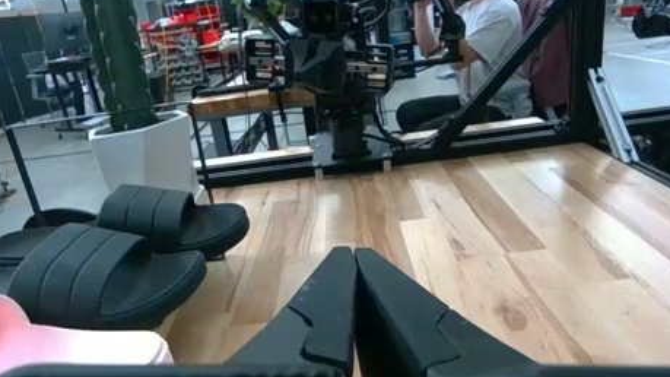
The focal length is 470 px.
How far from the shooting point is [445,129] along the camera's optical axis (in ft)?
2.474

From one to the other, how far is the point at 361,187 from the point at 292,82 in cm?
18.4

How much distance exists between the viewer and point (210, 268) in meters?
0.522

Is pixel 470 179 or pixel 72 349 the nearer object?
pixel 72 349

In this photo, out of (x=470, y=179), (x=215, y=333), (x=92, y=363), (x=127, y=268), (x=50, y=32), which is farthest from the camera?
(x=50, y=32)

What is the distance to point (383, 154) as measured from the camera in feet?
2.472

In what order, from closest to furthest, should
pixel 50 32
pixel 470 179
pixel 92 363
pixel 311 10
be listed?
pixel 92 363 → pixel 311 10 → pixel 470 179 → pixel 50 32

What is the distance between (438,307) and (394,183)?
0.621 metres

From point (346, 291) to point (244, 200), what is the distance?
0.642m

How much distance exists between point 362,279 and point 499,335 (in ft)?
1.039

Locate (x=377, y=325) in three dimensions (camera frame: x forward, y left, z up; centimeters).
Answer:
(8.0, -0.7, -2.3)

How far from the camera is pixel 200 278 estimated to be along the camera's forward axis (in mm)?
377

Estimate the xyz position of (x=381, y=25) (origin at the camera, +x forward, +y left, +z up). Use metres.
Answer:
(0.636, -0.062, 0.218)

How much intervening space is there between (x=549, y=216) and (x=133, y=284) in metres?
0.431

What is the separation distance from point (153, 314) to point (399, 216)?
12.81 inches

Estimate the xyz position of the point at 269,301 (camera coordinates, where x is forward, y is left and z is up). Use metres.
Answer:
(0.448, 0.063, -0.108)

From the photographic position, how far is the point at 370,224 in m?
0.575

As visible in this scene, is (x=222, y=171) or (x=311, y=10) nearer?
(x=311, y=10)

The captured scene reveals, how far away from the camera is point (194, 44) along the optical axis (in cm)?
456.9

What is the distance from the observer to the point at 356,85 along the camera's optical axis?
719 millimetres

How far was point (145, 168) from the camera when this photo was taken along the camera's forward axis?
1.949ft

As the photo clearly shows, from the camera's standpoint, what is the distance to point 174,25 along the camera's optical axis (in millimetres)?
4492

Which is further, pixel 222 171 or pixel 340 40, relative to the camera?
pixel 222 171
